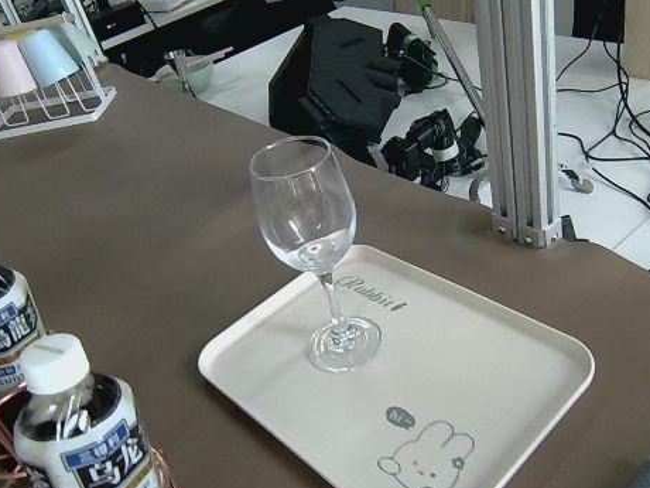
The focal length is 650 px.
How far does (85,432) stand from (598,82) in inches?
42.30

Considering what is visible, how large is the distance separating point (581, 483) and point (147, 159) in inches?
32.13

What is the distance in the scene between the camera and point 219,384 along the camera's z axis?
23.36 inches

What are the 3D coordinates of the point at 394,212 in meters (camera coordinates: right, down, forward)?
(0.082, -0.036, 0.762)

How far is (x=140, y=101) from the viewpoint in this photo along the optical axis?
4.184 feet

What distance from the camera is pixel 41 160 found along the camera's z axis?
1.145 meters

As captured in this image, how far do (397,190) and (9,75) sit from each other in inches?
30.74

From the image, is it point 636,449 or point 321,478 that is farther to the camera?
point 321,478

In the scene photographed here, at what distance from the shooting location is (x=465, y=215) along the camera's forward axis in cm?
72.2

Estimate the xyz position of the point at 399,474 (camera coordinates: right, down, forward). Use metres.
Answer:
(0.055, 0.170, 0.476)

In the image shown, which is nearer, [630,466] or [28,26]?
[630,466]

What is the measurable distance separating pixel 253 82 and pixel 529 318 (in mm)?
1101

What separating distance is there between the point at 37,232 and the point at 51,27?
0.477 meters

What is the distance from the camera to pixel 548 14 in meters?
0.523

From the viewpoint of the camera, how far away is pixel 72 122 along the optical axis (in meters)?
1.250

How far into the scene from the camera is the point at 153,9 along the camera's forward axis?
89.32 inches

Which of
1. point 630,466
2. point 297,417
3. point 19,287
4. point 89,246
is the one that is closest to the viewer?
point 630,466

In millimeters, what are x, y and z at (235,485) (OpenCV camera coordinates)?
(-69, 187, 506)

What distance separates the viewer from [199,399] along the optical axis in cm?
59.3

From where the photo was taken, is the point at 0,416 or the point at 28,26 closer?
the point at 0,416

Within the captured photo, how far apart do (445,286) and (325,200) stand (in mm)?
195

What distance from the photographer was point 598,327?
546 millimetres

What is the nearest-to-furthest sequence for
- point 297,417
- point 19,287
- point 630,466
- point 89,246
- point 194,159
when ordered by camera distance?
point 630,466 < point 19,287 < point 297,417 < point 89,246 < point 194,159
